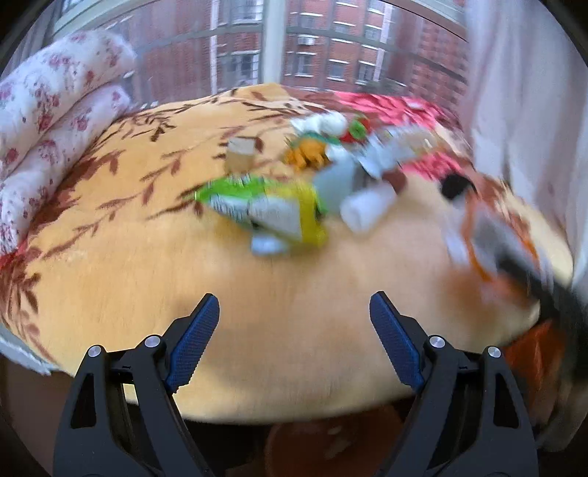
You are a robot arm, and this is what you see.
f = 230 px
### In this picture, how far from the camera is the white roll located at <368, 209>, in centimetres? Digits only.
20.6

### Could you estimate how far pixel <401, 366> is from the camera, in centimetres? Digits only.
7.0

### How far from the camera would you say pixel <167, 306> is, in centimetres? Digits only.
13.9

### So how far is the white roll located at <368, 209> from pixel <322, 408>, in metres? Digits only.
0.173

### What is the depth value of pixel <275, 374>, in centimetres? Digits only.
12.4

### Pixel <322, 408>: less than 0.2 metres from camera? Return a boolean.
true

